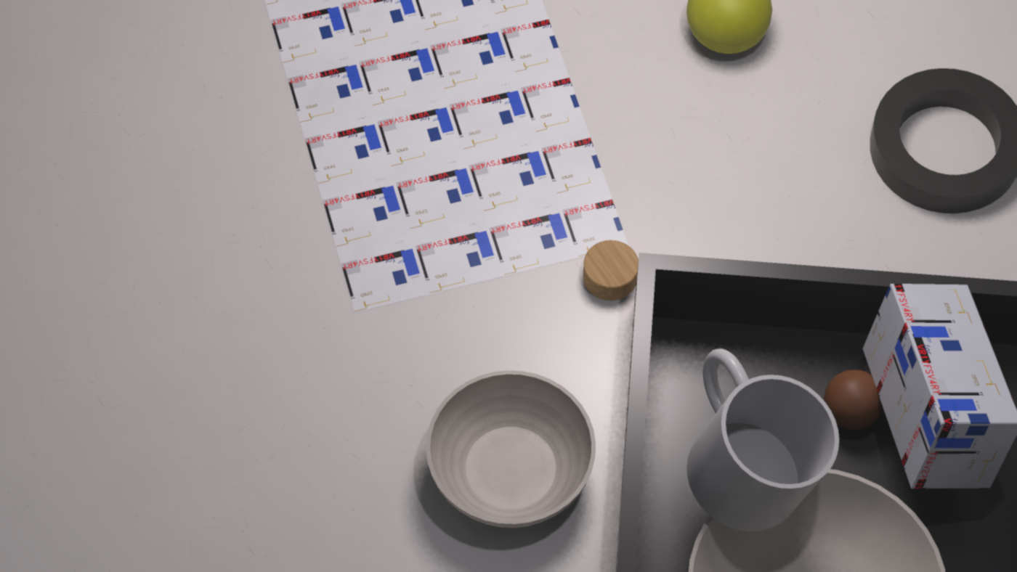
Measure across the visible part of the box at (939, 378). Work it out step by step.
True span ≈ 14.9 cm
Opposite edges: (906, 283), (977, 487)
Span in pixels = √((977 − 906)² + (487 − 283)²) = 216 px
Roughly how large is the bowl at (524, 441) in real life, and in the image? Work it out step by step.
True span ≈ 11.6 cm
Opposite edges: (437, 485), (584, 411)
Span in pixels = √((584 − 437)² + (485 − 411)²) = 165 px
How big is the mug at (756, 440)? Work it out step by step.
True span ≈ 10.8 cm
Opposite edges: (721, 523), (784, 376)
Span in pixels = √((784 − 721)² + (523 − 376)²) = 160 px
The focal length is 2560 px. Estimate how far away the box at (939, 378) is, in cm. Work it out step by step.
Depth = focal length × true span / span in pixels = 2560 × 14.9 / 216 = 176.6 cm
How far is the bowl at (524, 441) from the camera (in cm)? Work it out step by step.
Depth = focal length × true span / span in pixels = 2560 × 11.6 / 165 = 180.0 cm
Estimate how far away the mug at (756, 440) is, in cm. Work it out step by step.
Depth = focal length × true span / span in pixels = 2560 × 10.8 / 160 = 172.8 cm
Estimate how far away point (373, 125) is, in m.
1.96
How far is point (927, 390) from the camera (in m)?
1.72
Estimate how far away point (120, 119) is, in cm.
196.0
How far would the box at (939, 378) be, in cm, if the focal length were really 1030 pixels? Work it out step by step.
Depth = focal length × true span / span in pixels = 1030 × 14.9 / 216 = 71.1 cm
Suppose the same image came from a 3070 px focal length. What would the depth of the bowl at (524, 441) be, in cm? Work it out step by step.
Depth = focal length × true span / span in pixels = 3070 × 11.6 / 165 = 215.8 cm
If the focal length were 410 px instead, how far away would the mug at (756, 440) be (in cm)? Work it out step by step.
Depth = focal length × true span / span in pixels = 410 × 10.8 / 160 = 27.7 cm
